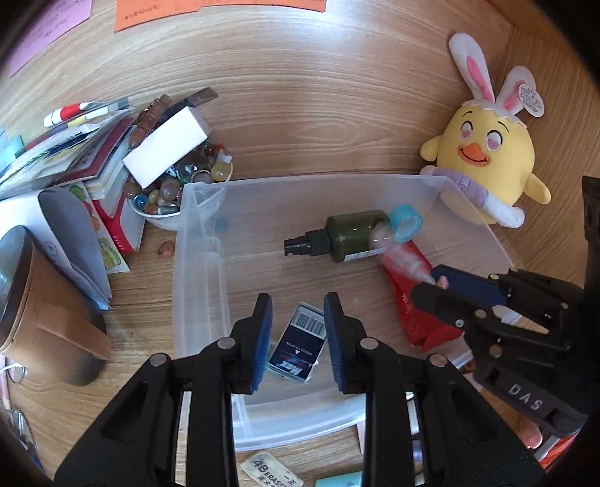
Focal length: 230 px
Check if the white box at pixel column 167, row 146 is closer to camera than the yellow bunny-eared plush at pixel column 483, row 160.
yes

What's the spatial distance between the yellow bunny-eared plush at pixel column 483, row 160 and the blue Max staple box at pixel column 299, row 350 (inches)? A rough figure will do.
11 inches

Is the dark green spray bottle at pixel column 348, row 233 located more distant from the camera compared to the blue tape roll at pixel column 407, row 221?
no

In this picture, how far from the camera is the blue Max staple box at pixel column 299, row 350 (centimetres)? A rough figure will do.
14 centimetres

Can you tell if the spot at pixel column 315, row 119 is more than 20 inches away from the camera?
no

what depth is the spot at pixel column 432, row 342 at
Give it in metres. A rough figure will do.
0.15 metres

